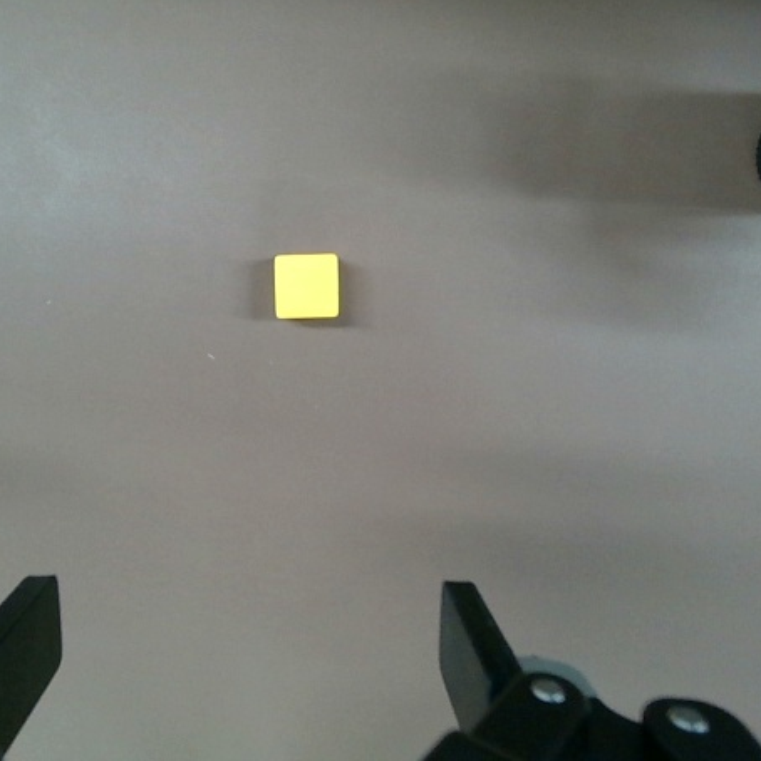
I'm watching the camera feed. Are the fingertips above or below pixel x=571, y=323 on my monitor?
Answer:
below
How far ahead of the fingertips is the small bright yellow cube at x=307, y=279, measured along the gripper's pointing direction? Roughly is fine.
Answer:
36 cm
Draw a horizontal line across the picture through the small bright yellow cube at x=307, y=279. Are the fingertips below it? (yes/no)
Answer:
yes
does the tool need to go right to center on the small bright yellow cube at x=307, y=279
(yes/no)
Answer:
yes
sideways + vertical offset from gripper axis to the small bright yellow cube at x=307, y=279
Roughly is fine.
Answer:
right 2 cm, up 8 cm
